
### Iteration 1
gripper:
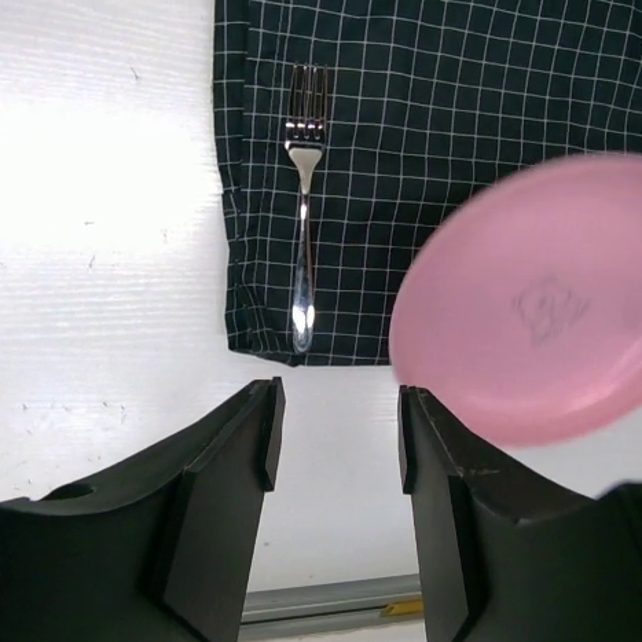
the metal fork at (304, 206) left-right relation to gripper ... left

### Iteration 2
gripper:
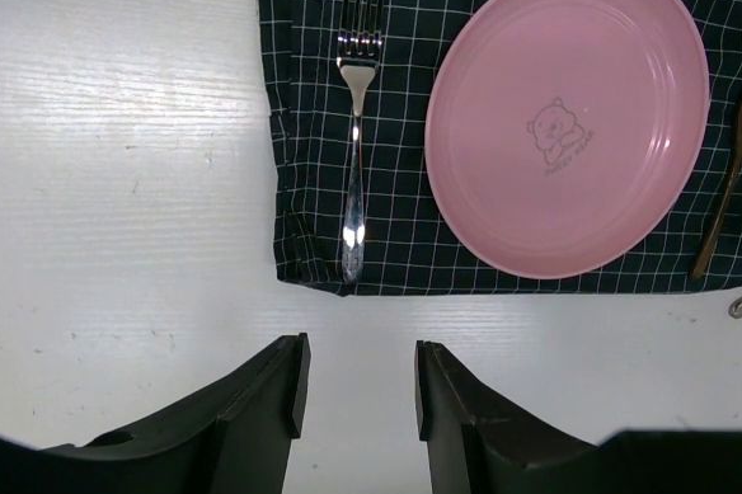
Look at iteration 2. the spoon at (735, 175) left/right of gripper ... right
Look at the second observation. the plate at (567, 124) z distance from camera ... 13.5 in
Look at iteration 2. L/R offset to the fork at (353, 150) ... left: 0.5 in
